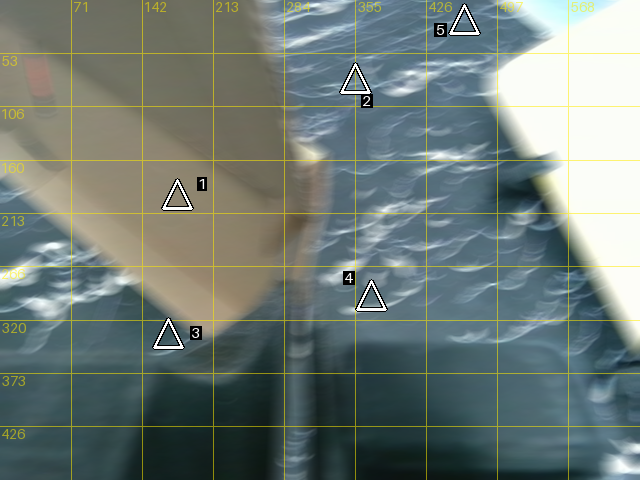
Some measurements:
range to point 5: 0.413 meters
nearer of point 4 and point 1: Point 1
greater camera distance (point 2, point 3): Point 2
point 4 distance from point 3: 0.129 meters
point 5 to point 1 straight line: 0.380 meters
